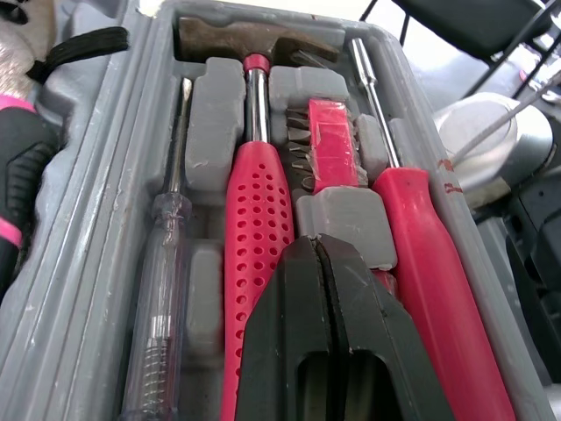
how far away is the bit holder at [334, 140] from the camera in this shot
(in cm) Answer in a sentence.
The depth is 12.6 cm.
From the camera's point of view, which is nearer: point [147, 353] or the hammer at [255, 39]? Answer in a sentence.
It looks like point [147, 353] is nearer.
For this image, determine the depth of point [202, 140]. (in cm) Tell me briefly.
Roughly 11.4 cm from the viewpoint.
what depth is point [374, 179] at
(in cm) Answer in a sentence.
The depth is 12.8 cm.
